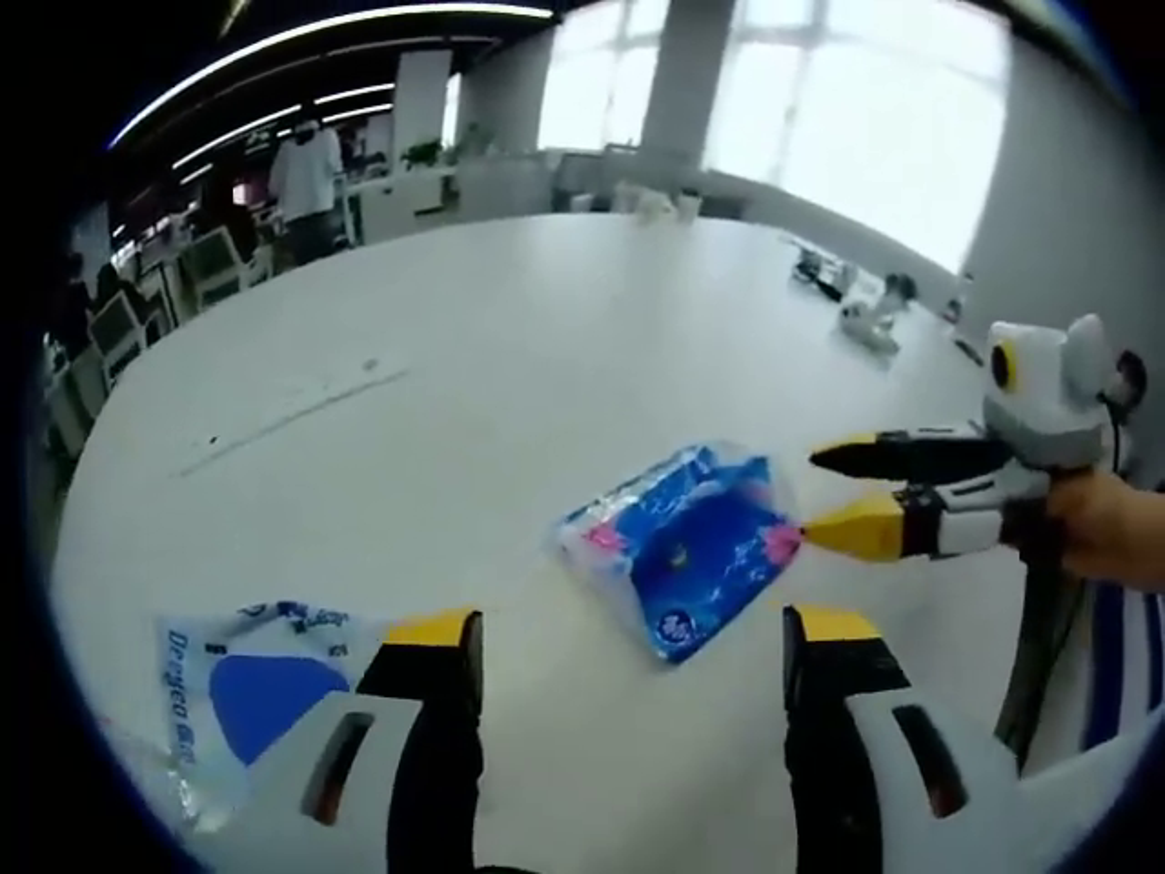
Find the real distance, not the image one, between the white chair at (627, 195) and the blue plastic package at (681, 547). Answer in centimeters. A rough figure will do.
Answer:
184 cm
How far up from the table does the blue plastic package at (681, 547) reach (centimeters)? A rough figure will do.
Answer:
4 cm
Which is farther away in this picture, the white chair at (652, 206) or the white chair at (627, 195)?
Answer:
the white chair at (627, 195)
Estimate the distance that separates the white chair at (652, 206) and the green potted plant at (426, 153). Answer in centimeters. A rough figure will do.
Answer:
280 cm
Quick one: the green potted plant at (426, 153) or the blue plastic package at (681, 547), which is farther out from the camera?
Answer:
the green potted plant
